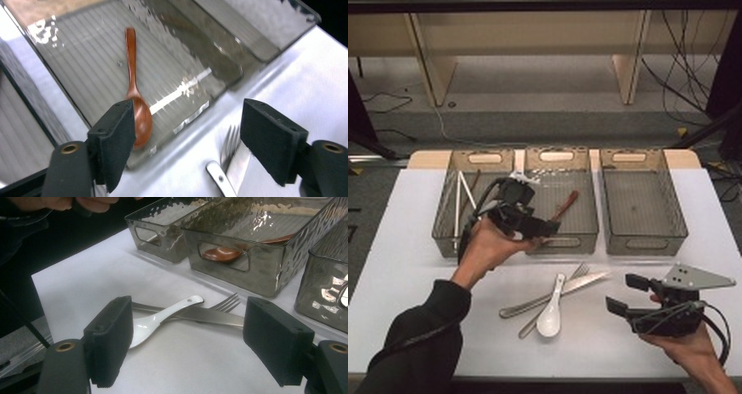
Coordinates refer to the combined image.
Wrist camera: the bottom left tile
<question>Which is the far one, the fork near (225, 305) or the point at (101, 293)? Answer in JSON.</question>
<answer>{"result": "point at (101, 293)"}</answer>
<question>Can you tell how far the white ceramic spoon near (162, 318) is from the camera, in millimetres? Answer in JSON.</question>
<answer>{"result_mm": 238}</answer>
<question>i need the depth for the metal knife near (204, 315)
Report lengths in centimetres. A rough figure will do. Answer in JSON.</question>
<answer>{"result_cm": 23}</answer>
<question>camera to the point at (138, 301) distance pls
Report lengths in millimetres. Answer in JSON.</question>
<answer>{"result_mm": 297}</answer>
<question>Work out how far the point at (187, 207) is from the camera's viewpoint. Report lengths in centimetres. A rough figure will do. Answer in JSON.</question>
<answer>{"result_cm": 51}</answer>
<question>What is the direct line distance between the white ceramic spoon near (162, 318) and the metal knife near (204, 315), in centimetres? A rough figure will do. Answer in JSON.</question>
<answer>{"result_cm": 5}</answer>
